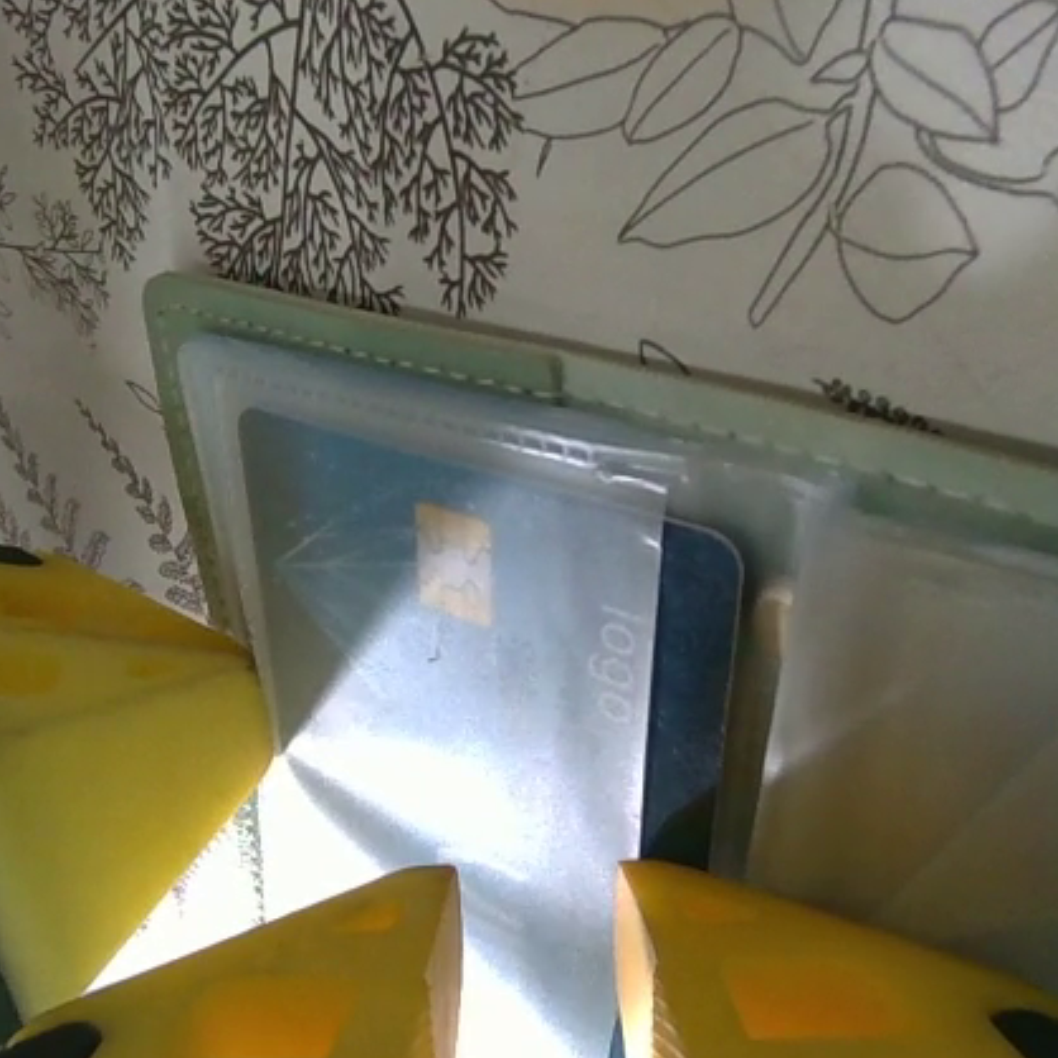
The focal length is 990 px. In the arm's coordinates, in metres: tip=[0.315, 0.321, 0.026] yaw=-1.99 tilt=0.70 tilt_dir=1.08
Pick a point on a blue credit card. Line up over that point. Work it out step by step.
Blue credit card: pixel (699, 661)
Where the gripper would land: (575, 879)
Error right in the picture ≈ 0.012 m
Error up in the picture ≈ 0.029 m
Picture right, in the arm's axes = (cos(yaw), sin(yaw)) = (cos(-1.99), sin(-1.99)) = (-0.407, -0.913)
Picture up, in the arm's axes = (-sin(yaw), cos(yaw)) = (0.913, -0.407)
Move = error right · picture right + error up · picture up = 0.012 · (-0.407, -0.913) + 0.029 · (0.913, -0.407) = (0.022, -0.023) m
Target = tip + move = (0.315, 0.321) + (0.022, -0.023) = (0.337, 0.298) m
Length of the move = √(0.022² + (-0.023)²) = 0.032 m
Lined up already (within 0.02 m)? 0.032 ≥ 0.02, so no
